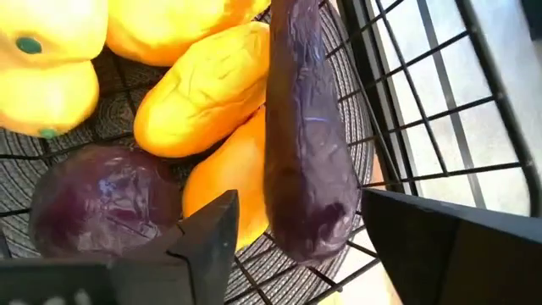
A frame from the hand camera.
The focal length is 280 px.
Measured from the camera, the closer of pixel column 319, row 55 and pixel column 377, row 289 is pixel column 319, row 55.
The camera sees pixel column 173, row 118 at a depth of fourteen centimetres.
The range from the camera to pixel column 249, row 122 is sixteen centimetres.
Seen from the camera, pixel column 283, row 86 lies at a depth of twelve centimetres.
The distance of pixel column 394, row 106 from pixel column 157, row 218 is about twenty centimetres.
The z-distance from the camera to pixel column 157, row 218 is thirteen centimetres.
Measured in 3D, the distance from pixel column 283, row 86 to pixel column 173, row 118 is six centimetres.
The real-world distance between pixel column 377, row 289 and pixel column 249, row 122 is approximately seventeen centimetres.
